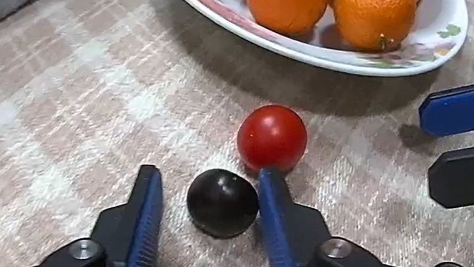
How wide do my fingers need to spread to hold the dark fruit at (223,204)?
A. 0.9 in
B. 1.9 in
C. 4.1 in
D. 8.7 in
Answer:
A.
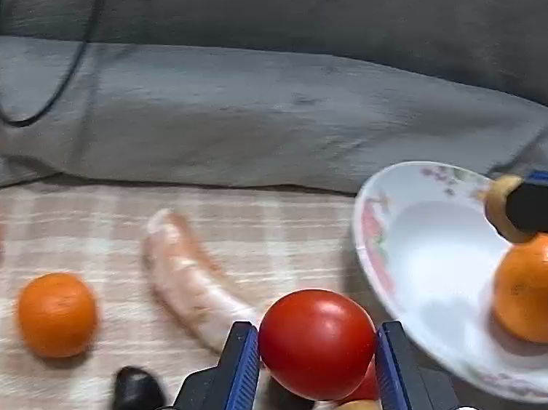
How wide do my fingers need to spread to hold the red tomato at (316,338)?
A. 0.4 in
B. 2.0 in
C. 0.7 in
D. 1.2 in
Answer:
D.
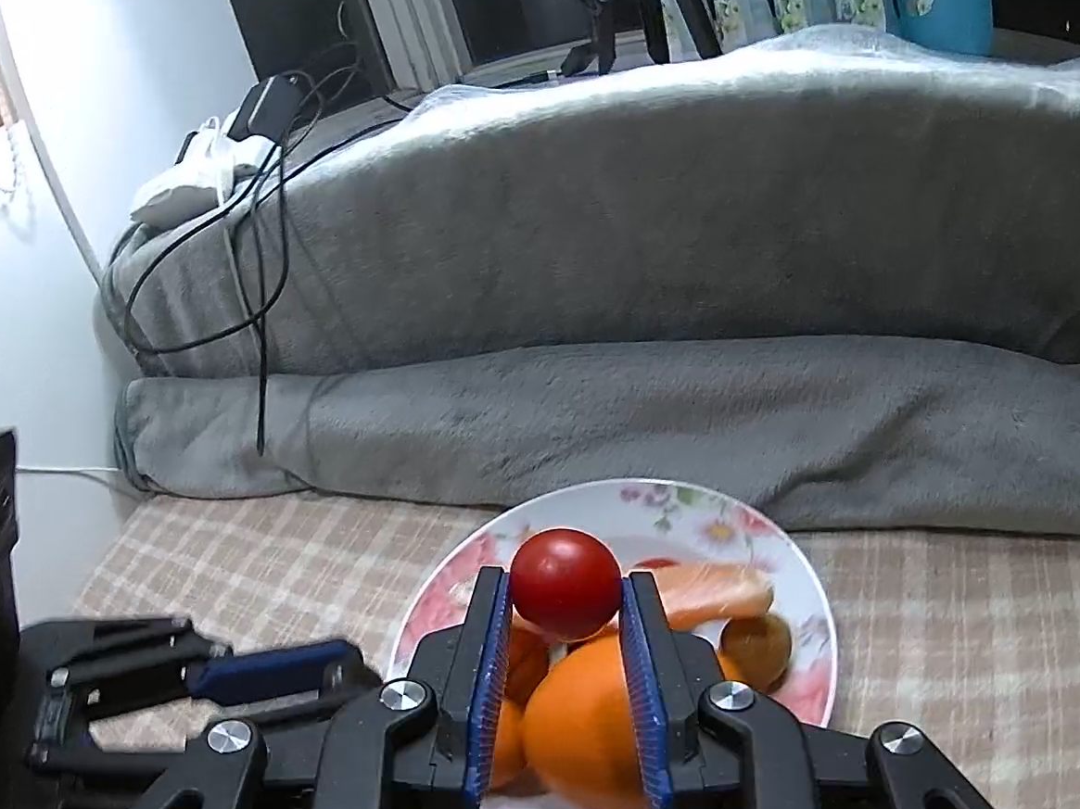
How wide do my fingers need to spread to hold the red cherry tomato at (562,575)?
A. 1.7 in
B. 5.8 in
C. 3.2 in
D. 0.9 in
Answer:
D.
